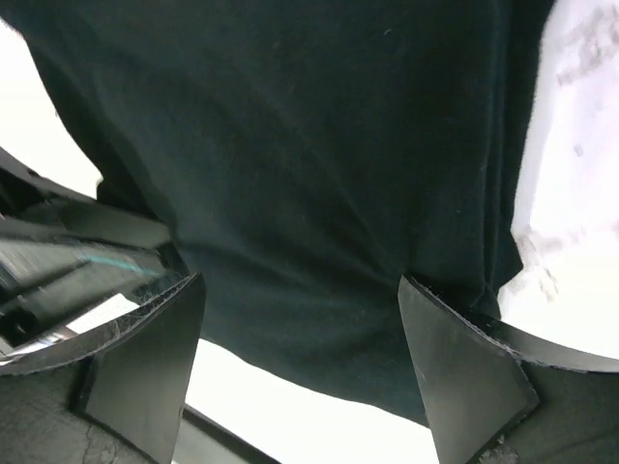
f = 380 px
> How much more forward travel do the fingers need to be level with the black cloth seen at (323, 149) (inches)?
1.3 inches
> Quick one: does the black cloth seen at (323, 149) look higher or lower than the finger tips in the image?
higher
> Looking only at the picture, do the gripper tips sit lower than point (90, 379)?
no
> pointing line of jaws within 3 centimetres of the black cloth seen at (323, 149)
no
